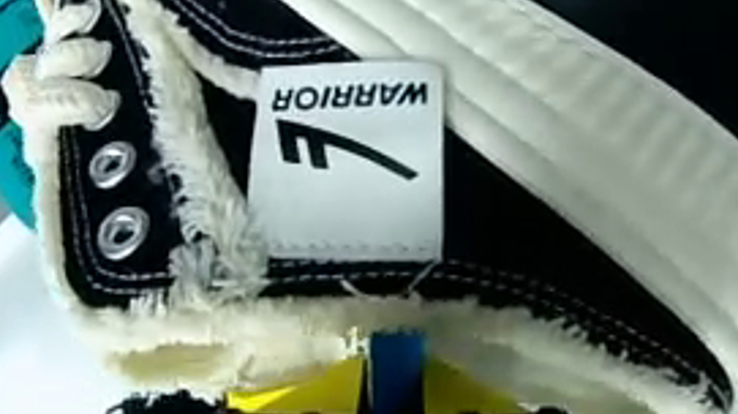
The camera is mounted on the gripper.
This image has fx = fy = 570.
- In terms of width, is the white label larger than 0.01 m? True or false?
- true
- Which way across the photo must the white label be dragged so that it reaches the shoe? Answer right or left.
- right
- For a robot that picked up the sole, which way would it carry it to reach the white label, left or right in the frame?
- left
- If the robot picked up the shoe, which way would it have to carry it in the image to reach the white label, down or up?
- up
